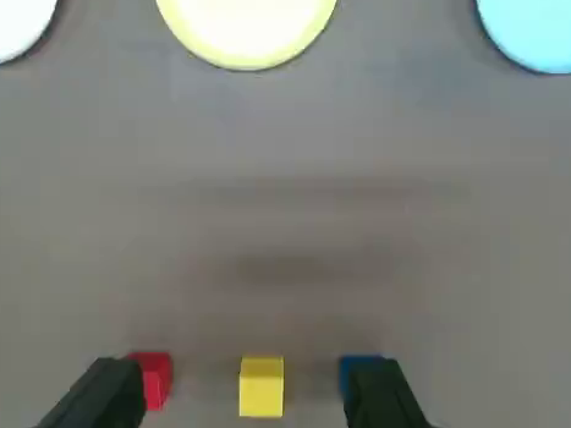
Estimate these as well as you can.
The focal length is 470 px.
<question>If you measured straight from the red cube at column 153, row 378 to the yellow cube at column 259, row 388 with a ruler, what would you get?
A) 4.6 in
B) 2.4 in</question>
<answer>A</answer>
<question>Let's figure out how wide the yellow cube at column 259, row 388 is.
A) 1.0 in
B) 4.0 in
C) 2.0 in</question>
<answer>C</answer>
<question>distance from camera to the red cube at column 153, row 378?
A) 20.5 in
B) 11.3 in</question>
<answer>A</answer>
